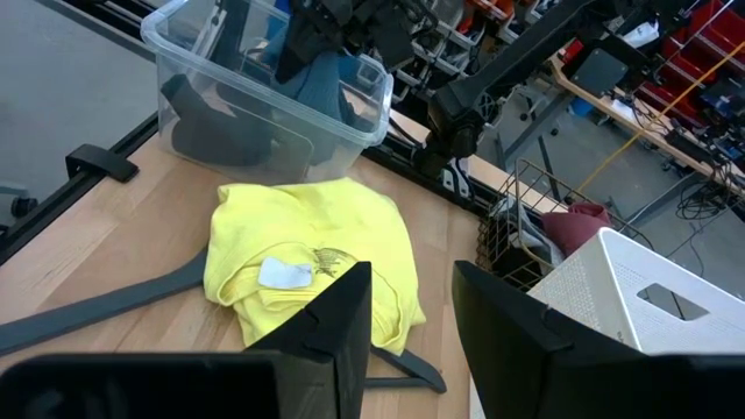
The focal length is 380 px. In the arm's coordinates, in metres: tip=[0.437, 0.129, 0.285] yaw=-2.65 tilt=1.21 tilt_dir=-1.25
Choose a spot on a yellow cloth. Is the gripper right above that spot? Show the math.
Yellow cloth: pixel (327, 225)
Where the gripper would land: below the picture
Offset right in the picture: about 0.027 m
Offset up in the picture: about 0.231 m
Picture right, in the arm's axes = (cos(yaw), sin(yaw)) = (cos(-2.65), sin(-2.65)) = (-0.882, -0.472)
Picture up, in the arm's axes = (-sin(yaw), cos(yaw)) = (0.472, -0.882)
Move = offset right * picture right + offset up * picture up = 0.027 * (-0.882, -0.472) + 0.231 * (0.472, -0.882) = (0.085, -0.216) m
Target = tip + move = (0.437, 0.129) + (0.085, -0.216) = (0.522, -0.087) m
Distance to move = sqrt(0.085^2 + (-0.216)^2) = 0.232 m
Lined up (within 0.02 m)? 0.232 >= 0.02, so no
